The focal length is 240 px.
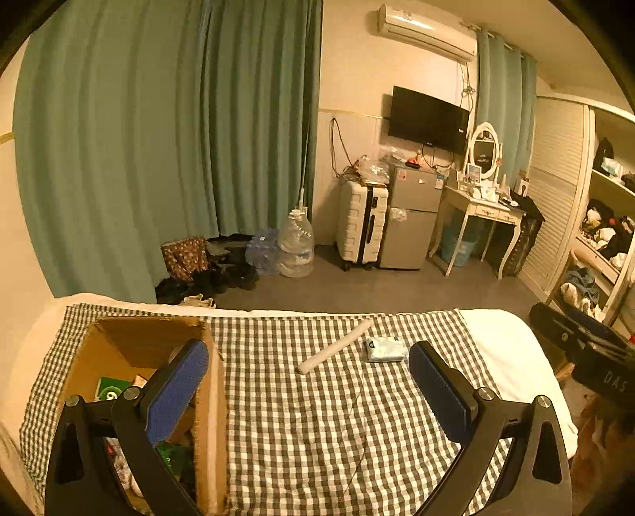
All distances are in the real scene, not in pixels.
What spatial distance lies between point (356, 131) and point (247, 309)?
4.807 ft

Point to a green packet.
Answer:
[111, 389]

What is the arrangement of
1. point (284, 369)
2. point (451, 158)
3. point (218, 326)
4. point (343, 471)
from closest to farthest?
1. point (343, 471)
2. point (284, 369)
3. point (218, 326)
4. point (451, 158)

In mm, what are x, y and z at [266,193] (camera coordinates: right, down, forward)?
(-329, -640, 1898)

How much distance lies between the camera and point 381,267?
1.778 m

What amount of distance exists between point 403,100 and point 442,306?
1.505 metres

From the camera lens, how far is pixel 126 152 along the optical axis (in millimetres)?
805

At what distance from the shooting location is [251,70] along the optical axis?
134.0cm

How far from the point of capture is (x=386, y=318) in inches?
20.02

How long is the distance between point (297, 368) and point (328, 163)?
65.34 inches

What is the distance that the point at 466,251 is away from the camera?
176.9 centimetres

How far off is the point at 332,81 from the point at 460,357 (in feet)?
6.081

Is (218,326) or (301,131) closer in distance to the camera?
(218,326)

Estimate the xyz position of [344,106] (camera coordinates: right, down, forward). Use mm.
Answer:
(273, -1222, 1487)

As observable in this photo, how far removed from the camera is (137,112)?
2.549 feet

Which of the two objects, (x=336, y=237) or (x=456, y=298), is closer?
(x=456, y=298)

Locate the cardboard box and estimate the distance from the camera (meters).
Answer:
(206,397), 0.242 meters

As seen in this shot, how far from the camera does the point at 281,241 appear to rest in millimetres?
1543

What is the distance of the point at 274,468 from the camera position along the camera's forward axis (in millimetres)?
268
